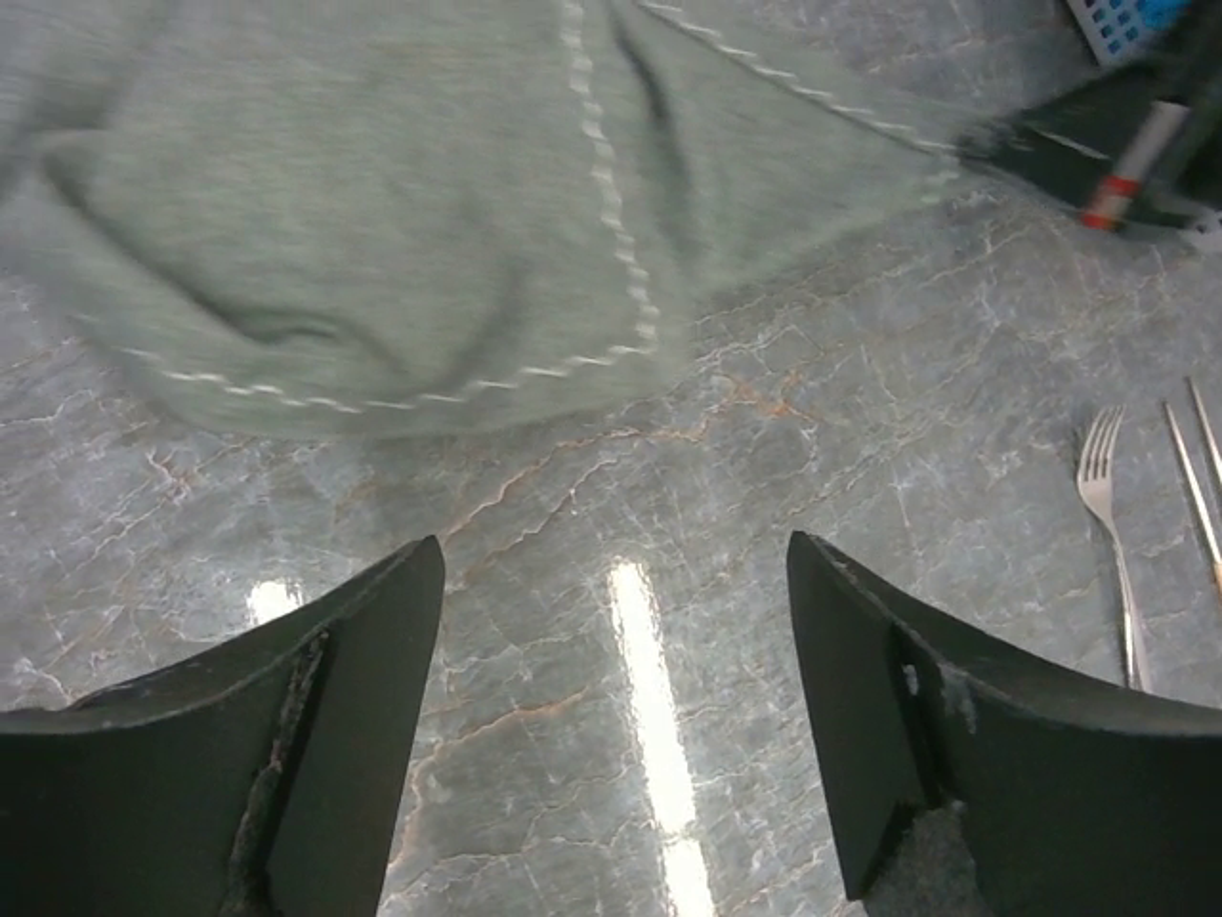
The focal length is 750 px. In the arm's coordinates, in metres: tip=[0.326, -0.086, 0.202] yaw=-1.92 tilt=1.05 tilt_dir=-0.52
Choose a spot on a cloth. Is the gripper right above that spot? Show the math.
Cloth: at (354, 218)
Where the gripper would land: (497, 567)
Error right in the image ≈ -0.066 m
Error up in the image ≈ 0.147 m
Image right, in the arm's axes = (cos(yaw), sin(yaw)) = (cos(-1.92), sin(-1.92)) = (-0.342, -0.940)
Image up, in the arm's axes = (-sin(yaw), cos(yaw)) = (0.940, -0.342)
Move = error right × image right + error up × image up = -0.066 × (-0.342, -0.940) + 0.147 × (0.940, -0.342) = (0.161, 0.012) m
Goal = tip + move = (0.326, -0.086) + (0.161, 0.012) = (0.487, -0.074) m
Length of the move = √(0.161² + 0.012²) = 0.161 m
Lined up (within 0.02 m)? 0.161 ≥ 0.02, so no
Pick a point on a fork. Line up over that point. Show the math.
Fork: at (1104, 428)
Where the gripper would land: (497, 567)
Error right in the image ≈ 0.360 m
Error up in the image ≈ 0.081 m
Image right, in the arm's axes = (cos(yaw), sin(yaw)) = (cos(-1.92), sin(-1.92)) = (-0.342, -0.940)
Image up, in the arm's axes = (-sin(yaw), cos(yaw)) = (0.940, -0.342)
Move = error right × image right + error up × image up = 0.360 × (-0.342, -0.940) + 0.081 × (0.940, -0.342) = (-0.047, -0.366) m
Goal = tip + move = (0.326, -0.086) + (-0.047, -0.366) = (0.279, -0.452) m
Length of the move = √((-0.047)² + (-0.366)²) = 0.369 m
Lined up already (within 0.02 m)? 0.369 ≥ 0.02, so no
